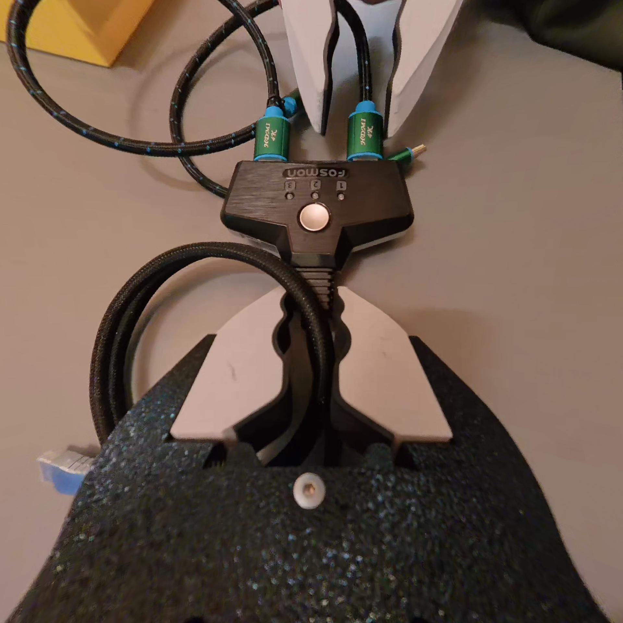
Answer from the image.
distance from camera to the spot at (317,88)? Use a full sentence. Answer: In camera coordinates, the spot at (317,88) has a depth of 13.2 centimetres.
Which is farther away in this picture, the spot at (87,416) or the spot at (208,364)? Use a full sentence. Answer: Of the two, the spot at (87,416) and the spot at (208,364), the farther is the spot at (87,416).
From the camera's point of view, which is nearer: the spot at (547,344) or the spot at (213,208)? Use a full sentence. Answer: Of the spot at (547,344) and the spot at (213,208), the lower depth value goes to the spot at (547,344).
